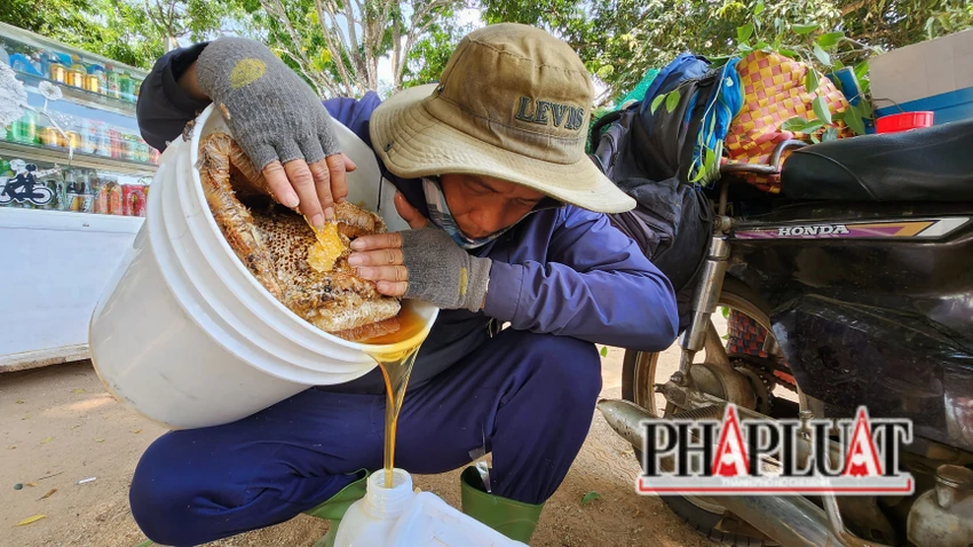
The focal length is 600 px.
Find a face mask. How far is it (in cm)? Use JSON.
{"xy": [448, 219], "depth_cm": 75.1}
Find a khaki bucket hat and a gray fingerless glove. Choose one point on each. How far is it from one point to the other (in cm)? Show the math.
Khaki bucket hat: pixel (500, 119), depth ≈ 66.1 cm
Gray fingerless glove: pixel (264, 103), depth ≈ 61.7 cm
Gap in the image plane ≈ 24.5 cm
Depth gap = 66.1 - 61.7 = 4.4 cm
Distance = sqrt(gap in the image plane^2 + depth gap^2) = sqrt(24.5^2 + 4.4^2) = 24.9 cm
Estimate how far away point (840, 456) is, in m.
0.776
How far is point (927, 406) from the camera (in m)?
0.682
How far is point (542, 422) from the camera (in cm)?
82.1
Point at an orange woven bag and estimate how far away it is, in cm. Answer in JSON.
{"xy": [775, 109], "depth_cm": 102.0}
